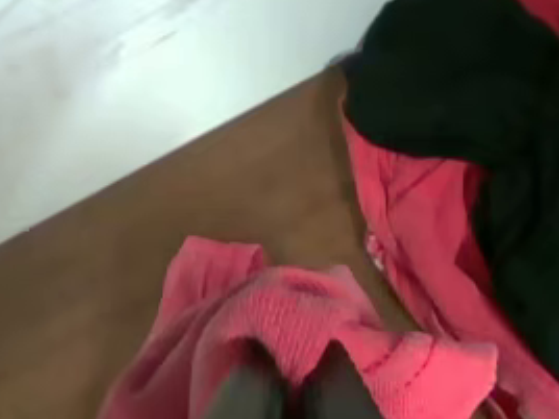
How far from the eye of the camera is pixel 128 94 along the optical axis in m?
0.484

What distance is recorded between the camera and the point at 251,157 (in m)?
0.532

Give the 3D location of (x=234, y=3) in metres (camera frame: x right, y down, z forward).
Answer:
(-0.030, -0.137, 0.449)

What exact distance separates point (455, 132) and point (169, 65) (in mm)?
201

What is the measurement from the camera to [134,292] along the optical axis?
0.519 metres

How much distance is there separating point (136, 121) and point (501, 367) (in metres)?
0.308

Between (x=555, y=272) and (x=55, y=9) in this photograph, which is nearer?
(x=555, y=272)

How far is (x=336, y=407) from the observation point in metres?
0.076

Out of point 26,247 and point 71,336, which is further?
point 26,247

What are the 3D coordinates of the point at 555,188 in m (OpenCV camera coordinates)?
(0.155, -0.012, 0.376)

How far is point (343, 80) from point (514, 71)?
0.148 metres

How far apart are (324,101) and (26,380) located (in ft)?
1.031

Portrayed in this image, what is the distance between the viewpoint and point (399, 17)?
1.623 feet

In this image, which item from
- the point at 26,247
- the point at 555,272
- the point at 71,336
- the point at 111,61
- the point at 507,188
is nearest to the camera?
the point at 555,272

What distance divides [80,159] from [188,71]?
4.42 inches

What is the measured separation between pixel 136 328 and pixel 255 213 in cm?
12.3

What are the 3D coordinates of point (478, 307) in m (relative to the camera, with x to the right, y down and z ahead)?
(0.115, 0.057, 0.390)

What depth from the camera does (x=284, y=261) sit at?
49.2 cm

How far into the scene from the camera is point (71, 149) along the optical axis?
1.672ft

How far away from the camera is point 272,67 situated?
51.8cm

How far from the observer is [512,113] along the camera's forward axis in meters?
0.407

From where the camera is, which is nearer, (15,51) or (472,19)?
(15,51)

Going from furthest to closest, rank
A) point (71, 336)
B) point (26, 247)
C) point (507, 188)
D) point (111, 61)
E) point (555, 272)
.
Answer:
point (26, 247) → point (71, 336) → point (111, 61) → point (507, 188) → point (555, 272)
